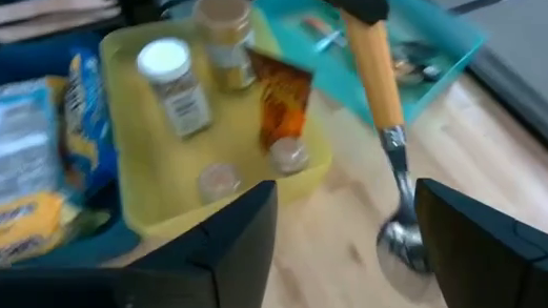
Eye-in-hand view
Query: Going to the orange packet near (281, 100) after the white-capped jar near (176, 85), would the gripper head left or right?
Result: right
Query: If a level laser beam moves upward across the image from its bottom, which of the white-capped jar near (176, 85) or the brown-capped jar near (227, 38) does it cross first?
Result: the white-capped jar
